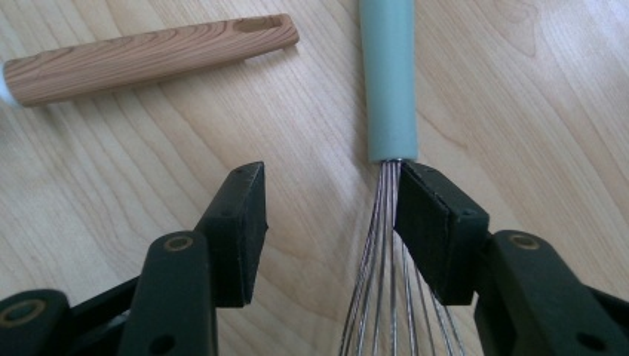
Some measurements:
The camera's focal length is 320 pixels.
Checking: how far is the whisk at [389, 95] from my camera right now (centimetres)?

I'd say 14.1 centimetres.

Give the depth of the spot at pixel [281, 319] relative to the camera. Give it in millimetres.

That's 160 millimetres.

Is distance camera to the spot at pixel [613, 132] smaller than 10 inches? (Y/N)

Y

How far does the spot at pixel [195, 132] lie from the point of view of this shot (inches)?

Looks like 6.2 inches.

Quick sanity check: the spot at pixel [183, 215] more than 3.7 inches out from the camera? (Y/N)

Y

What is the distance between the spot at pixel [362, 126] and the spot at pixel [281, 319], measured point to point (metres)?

That's roughly 0.105 metres.

